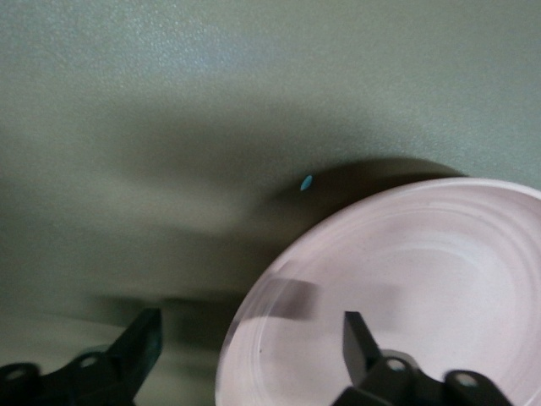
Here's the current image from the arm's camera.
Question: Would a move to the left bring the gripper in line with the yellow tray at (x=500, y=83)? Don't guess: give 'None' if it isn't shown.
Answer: None

Question: Point to a pink plate, then give the depth in centimetres. Don't guess: give 'None' if it isn't shown.
Answer: (x=406, y=288), 16.4 cm

